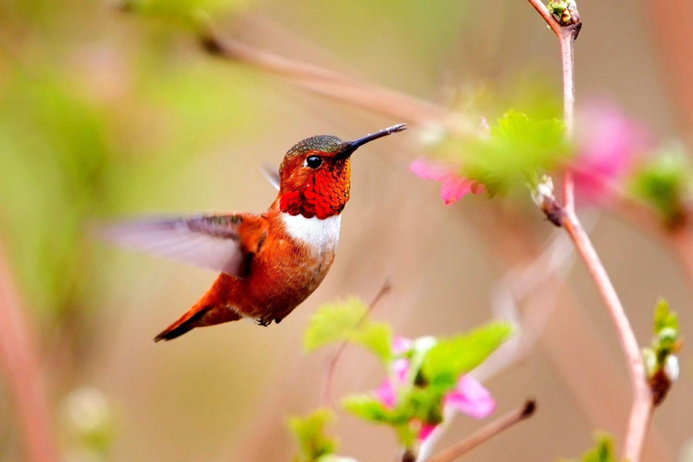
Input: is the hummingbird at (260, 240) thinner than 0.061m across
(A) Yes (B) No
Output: (A) Yes
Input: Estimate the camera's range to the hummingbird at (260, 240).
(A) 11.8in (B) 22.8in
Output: (A) 11.8in
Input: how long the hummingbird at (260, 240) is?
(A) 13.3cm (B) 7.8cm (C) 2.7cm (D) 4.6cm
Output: (B) 7.8cm
